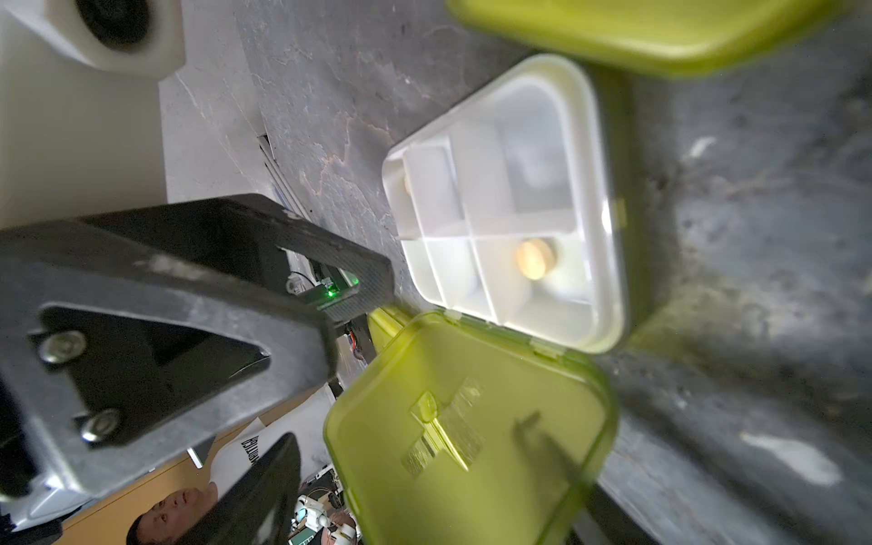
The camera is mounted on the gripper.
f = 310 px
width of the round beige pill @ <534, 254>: 10 millimeters
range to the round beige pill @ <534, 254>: 83 millimeters
